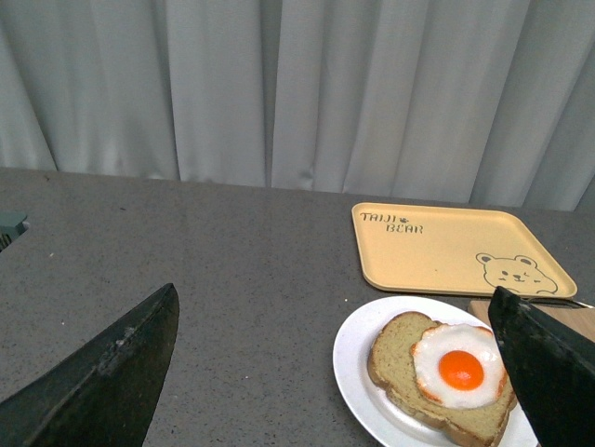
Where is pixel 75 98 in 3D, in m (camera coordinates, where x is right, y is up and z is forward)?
(-0.414, 0.244, 0.688)

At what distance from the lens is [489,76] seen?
607 millimetres

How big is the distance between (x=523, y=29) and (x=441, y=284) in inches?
17.25

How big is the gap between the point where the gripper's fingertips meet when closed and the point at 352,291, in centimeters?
42.2

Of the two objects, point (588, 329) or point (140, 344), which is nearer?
point (140, 344)

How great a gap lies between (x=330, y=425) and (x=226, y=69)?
0.553m

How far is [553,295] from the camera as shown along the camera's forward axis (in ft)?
1.707

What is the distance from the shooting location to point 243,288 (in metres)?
0.505

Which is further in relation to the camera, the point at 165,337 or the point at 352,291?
the point at 352,291

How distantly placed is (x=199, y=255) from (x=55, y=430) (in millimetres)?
515

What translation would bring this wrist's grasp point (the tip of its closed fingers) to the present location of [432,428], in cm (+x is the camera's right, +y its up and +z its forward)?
(11.6, -16.7, 24.0)

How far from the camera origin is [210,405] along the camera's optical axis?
0.359 m

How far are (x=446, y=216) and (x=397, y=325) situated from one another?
36.9 cm

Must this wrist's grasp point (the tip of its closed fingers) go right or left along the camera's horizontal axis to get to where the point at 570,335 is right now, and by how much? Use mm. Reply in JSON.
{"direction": "right", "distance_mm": 47}

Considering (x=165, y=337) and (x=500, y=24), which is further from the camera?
(x=500, y=24)

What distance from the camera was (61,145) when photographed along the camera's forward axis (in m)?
0.744

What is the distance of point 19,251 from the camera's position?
543 millimetres

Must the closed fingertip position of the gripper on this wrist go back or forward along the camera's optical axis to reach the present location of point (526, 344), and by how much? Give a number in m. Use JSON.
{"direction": "back", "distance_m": 0.018}

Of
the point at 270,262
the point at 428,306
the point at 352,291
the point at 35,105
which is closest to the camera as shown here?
the point at 428,306

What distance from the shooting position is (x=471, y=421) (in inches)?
12.77

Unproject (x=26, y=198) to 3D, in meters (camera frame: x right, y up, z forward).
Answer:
(-0.493, 0.055, 0.669)

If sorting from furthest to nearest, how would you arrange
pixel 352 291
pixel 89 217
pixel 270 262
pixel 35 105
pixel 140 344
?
pixel 35 105 → pixel 89 217 → pixel 270 262 → pixel 352 291 → pixel 140 344

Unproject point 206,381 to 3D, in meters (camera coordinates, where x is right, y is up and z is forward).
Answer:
(-0.093, -0.157, 0.381)

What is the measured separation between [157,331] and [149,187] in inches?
27.65

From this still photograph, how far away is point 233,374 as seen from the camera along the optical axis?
389 mm

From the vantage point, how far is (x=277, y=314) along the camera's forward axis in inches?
18.38

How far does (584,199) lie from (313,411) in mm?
722
